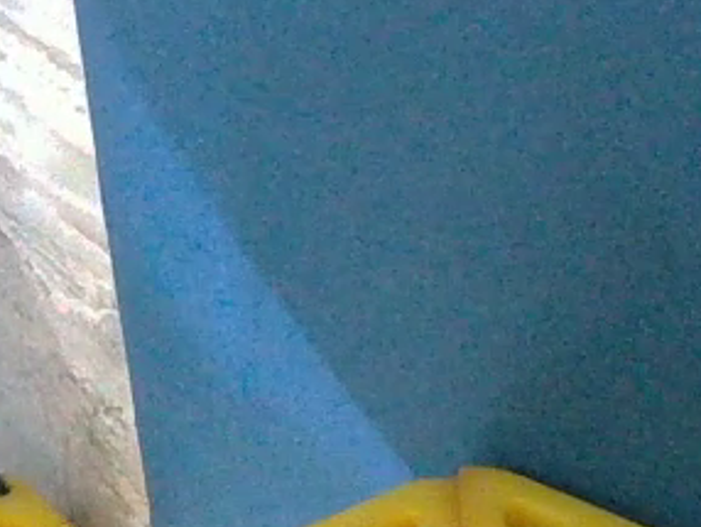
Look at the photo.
Depth of the spot at (344, 185) minus depth of the spot at (650, 430)? [centimetres] Write numbers in words.
Answer: two centimetres
What's nearer the camera in this picture, the spot at (219, 15) or the spot at (442, 126)?
Answer: the spot at (442, 126)
Say the depth of the spot at (310, 361). [centimetres] Write numbers in words.
Answer: eleven centimetres
The spot at (476, 388) is how far from the camera? [centimetres] Write numbers in words.
Answer: nine centimetres
Tell me the distance from the camera to the spot at (214, 177). [centimetres] Write numbers in words.
Answer: twelve centimetres
